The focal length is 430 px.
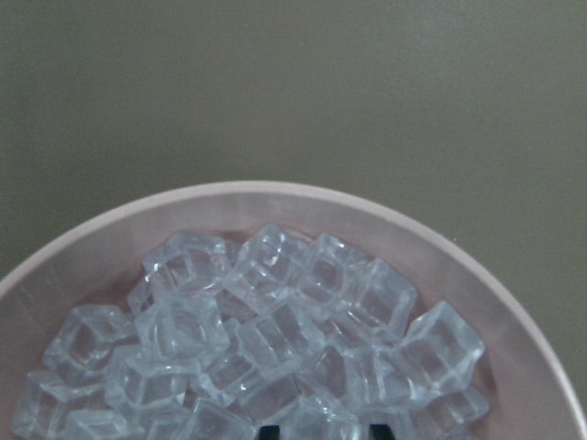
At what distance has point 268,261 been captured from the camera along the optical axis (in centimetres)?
15.8

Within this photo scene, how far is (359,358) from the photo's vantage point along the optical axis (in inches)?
6.16

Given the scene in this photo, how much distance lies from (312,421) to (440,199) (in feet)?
0.432

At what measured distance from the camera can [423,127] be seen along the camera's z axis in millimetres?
229

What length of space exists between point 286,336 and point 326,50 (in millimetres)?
154

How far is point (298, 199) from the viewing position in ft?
0.418

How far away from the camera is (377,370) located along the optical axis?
0.501 feet

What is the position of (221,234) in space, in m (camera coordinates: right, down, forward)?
(-0.028, 0.004, 0.162)

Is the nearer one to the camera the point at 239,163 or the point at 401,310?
the point at 401,310

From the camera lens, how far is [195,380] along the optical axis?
15.8 centimetres

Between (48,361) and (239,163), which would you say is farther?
(239,163)

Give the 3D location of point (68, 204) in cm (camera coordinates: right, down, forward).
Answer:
(-11.3, -0.9, 21.4)

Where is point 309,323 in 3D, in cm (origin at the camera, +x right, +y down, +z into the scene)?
(0.6, 3.8, 15.9)

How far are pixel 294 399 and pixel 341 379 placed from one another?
0.019 meters

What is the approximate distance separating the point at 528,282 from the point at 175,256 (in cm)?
18.2

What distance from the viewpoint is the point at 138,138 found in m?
0.219

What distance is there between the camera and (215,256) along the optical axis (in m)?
0.160

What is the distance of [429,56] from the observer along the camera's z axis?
0.233 metres

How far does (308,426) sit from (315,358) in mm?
24

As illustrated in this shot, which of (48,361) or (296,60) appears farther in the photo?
(296,60)

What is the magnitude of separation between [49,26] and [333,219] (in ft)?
0.626
